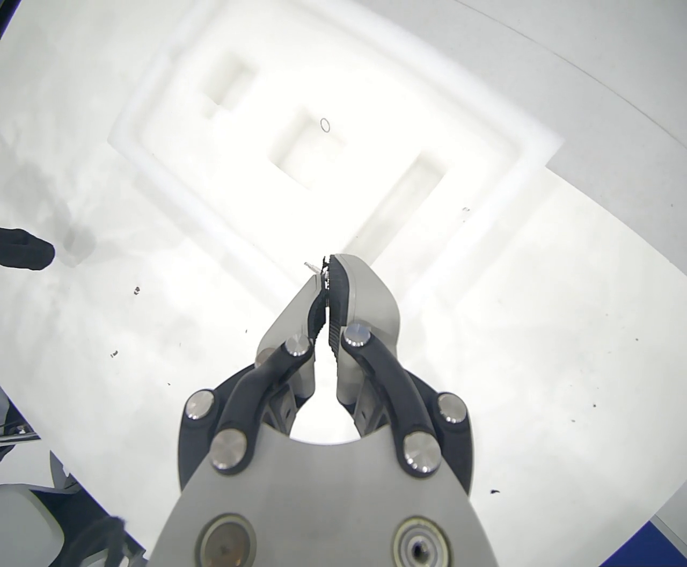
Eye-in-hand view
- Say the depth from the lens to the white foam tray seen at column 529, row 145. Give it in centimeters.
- The depth is 15.9 centimeters.
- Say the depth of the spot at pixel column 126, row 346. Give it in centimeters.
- The depth is 27.3 centimeters.
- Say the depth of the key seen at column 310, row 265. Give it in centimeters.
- The depth is 19.2 centimeters.
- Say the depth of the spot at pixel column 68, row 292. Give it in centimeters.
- The depth is 28.7 centimeters.
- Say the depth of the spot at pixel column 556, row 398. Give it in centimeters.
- The depth is 19.8 centimeters.
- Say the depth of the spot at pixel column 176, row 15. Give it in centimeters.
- The depth is 24.6 centimeters.
